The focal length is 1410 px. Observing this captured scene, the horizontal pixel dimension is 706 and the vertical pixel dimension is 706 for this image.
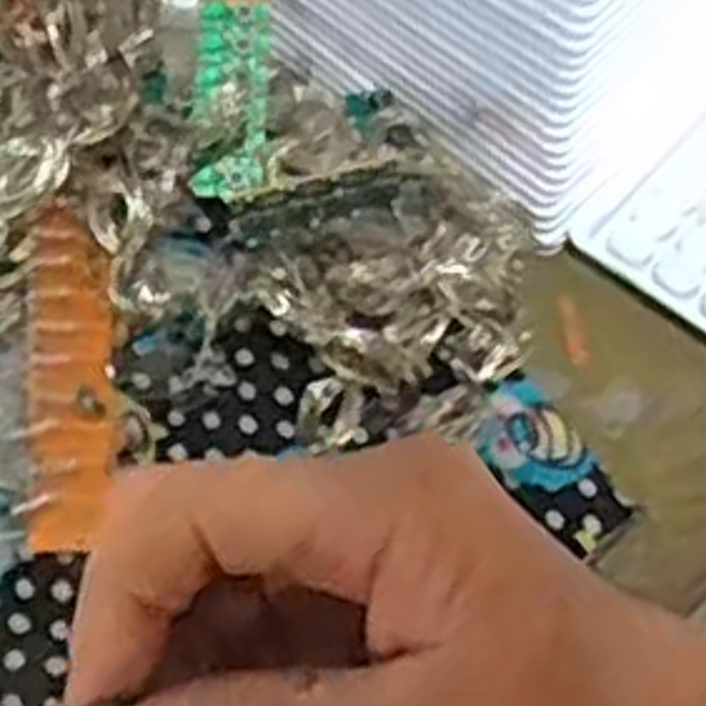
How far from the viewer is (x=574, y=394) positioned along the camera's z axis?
38.0 cm

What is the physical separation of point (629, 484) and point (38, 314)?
0.535 ft

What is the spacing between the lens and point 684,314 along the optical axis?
39.0 centimetres

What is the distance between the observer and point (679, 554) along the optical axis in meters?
0.364

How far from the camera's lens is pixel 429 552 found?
0.254m

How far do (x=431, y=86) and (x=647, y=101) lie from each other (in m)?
0.061

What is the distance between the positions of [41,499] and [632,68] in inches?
7.39

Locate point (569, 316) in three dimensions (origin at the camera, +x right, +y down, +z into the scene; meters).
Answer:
(0.061, -0.010, 0.395)

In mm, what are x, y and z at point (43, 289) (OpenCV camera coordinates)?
(-84, -18, 385)

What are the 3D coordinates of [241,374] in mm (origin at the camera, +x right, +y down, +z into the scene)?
(-30, 6, 385)

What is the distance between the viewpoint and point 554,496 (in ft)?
1.200

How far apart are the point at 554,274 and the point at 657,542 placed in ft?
0.274

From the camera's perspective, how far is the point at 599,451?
37.6 centimetres

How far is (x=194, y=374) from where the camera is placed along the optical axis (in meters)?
0.382

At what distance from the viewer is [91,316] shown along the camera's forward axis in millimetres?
384

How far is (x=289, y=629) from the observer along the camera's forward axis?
29.1cm

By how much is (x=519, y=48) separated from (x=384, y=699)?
0.174 meters

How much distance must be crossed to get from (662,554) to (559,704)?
12.1 cm
